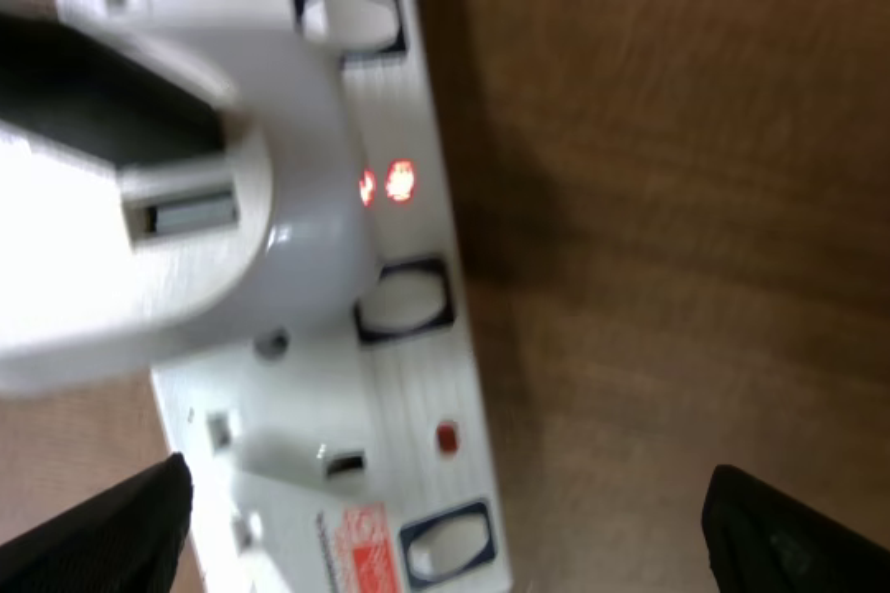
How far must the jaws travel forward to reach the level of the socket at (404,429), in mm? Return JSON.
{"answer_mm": 15}
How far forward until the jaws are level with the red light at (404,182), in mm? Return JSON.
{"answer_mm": 31}
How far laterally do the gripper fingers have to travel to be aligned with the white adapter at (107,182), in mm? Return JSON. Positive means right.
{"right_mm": -43}
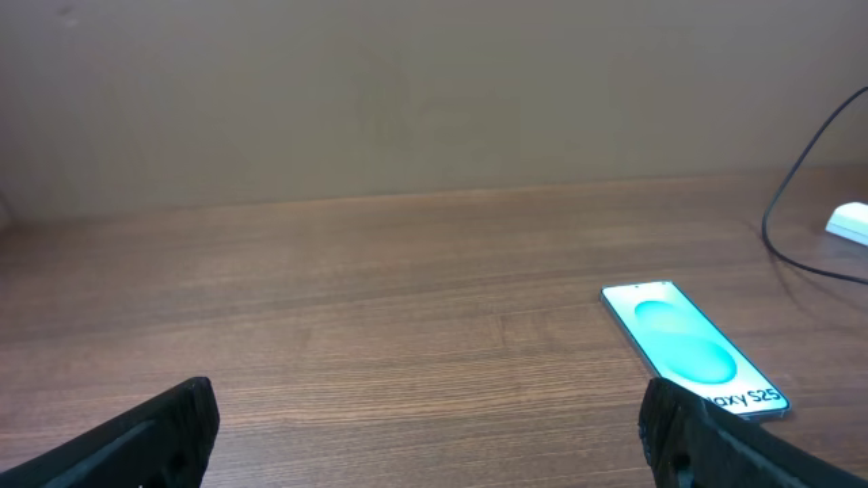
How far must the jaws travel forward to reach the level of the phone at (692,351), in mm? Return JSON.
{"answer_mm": 185}
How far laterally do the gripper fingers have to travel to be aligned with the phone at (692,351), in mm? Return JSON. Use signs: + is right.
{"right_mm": 191}
